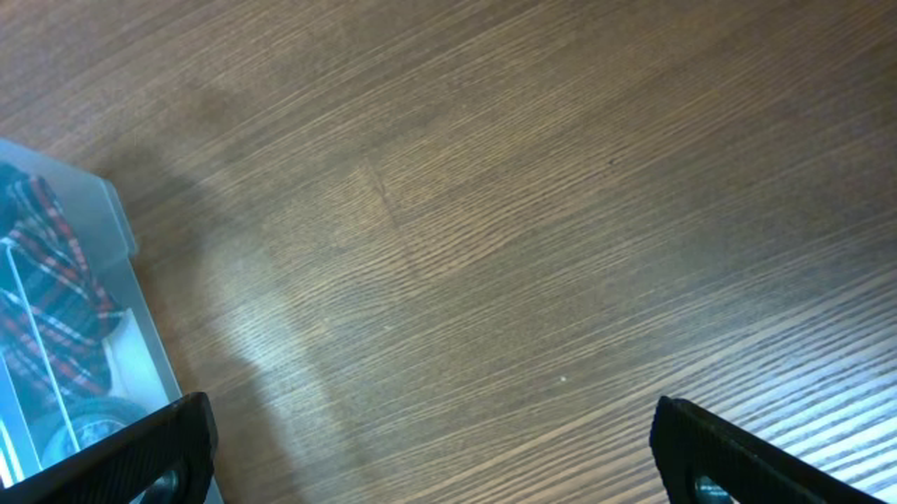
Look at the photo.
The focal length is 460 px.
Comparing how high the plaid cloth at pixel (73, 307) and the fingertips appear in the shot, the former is higher.
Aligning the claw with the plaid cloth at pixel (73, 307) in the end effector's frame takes 22.9 centimeters to the left and 7.6 centimeters down.
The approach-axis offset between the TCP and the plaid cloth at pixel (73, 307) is 16.4 centimeters.
